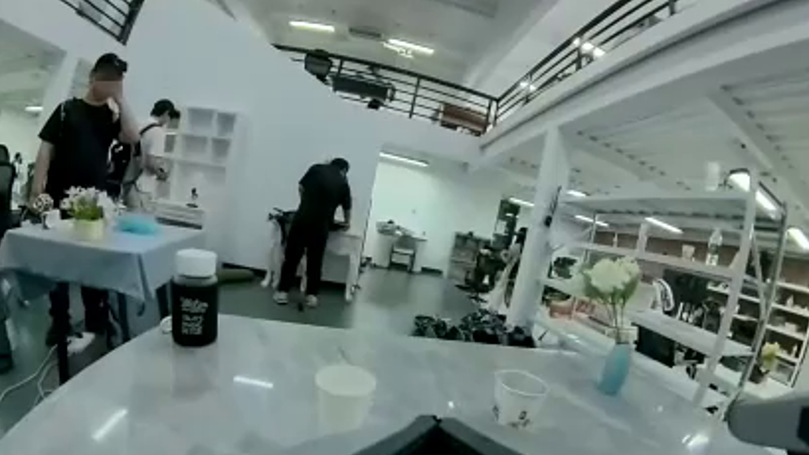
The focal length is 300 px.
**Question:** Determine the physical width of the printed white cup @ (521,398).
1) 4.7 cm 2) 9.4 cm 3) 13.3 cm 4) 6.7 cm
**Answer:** 4) 6.7 cm

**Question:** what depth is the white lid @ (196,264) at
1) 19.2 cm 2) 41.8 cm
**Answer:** 2) 41.8 cm

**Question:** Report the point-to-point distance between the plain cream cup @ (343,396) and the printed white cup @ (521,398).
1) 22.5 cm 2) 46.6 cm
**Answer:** 1) 22.5 cm

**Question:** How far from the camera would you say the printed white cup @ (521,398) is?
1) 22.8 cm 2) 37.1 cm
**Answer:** 2) 37.1 cm

